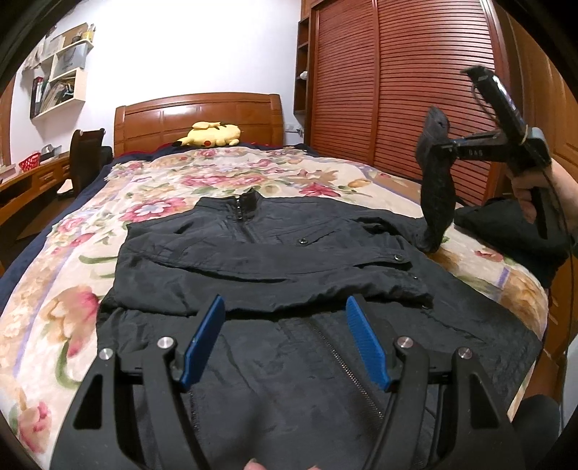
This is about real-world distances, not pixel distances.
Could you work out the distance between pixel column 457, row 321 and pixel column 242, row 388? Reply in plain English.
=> Roughly 26.5 centimetres in a straight line.
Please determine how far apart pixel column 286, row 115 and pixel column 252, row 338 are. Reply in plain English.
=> Approximately 212.5 centimetres.
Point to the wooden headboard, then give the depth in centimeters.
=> column 199, row 116, 149.6 centimetres
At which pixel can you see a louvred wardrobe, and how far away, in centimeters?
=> column 397, row 90, 80.5 centimetres
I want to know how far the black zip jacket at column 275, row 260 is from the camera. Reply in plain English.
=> Somewhere near 34.4 centimetres.
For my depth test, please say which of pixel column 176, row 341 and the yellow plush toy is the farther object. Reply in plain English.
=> The yellow plush toy is further away.
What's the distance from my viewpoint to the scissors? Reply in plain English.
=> I don't see the scissors anywhere in the frame.
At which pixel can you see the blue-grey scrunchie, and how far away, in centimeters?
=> I can't see the blue-grey scrunchie here.
